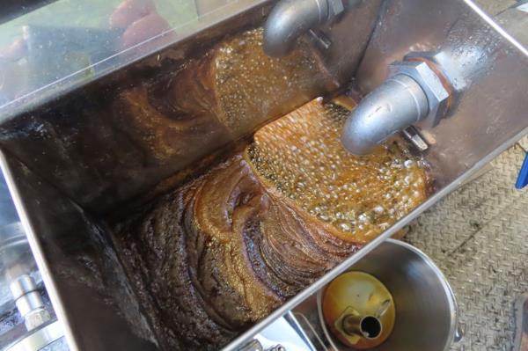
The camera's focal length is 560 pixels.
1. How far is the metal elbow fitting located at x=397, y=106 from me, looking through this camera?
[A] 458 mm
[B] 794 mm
[A]
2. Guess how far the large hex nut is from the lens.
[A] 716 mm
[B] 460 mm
[B]
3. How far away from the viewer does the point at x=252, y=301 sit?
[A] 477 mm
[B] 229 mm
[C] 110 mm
[A]
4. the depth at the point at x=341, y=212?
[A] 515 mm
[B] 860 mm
[A]
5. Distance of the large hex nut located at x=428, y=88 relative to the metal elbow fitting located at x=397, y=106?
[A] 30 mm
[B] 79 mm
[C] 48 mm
[A]
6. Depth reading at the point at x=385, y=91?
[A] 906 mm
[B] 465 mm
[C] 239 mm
[B]
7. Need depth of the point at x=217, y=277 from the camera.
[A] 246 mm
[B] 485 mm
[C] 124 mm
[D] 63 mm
[B]
